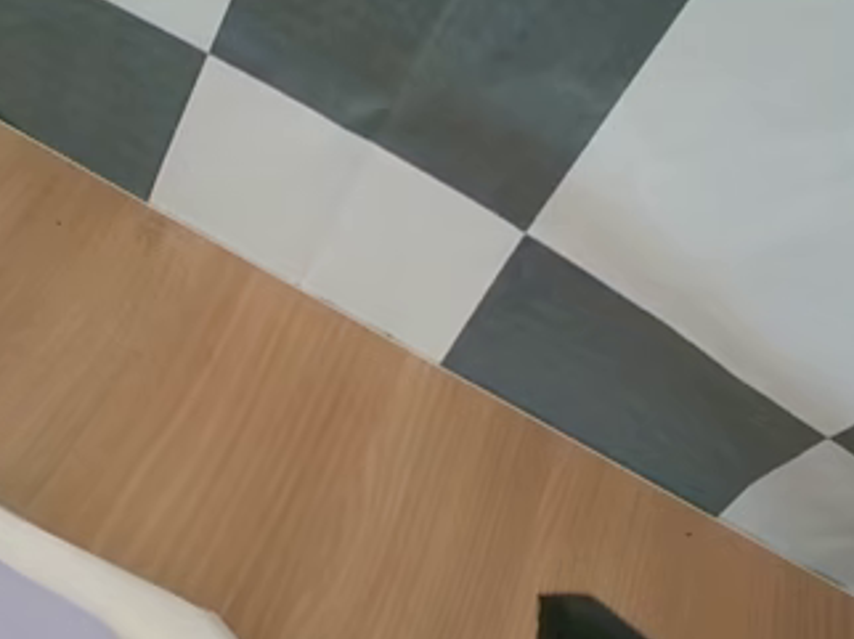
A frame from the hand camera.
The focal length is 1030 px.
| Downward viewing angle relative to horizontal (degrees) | 46 |
